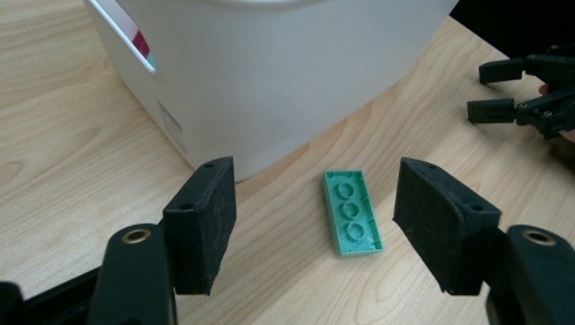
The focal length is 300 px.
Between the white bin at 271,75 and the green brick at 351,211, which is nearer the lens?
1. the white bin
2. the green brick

1

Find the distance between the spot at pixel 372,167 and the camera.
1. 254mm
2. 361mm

1

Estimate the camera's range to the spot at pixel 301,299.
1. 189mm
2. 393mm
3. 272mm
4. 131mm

1

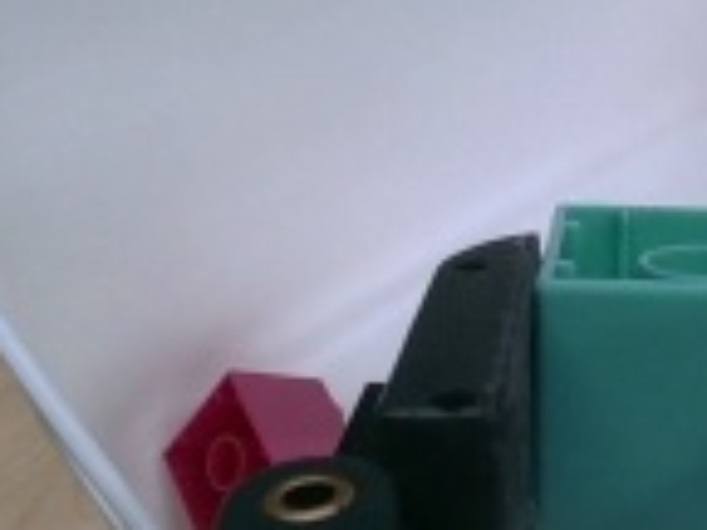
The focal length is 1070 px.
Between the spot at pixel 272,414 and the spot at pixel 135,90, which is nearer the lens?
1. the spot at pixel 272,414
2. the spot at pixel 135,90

2

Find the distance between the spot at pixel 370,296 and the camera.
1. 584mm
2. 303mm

2

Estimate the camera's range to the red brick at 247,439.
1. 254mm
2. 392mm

1

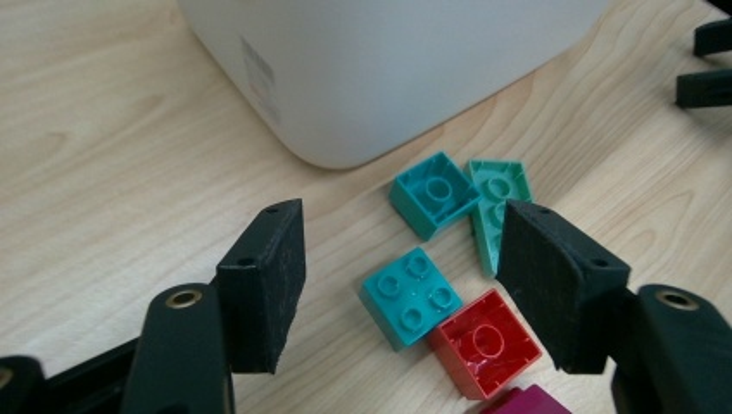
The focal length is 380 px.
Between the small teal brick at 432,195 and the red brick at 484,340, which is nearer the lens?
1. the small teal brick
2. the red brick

2

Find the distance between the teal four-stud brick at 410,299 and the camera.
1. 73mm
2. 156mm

2

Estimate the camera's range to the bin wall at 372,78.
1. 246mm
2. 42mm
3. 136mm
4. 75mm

3

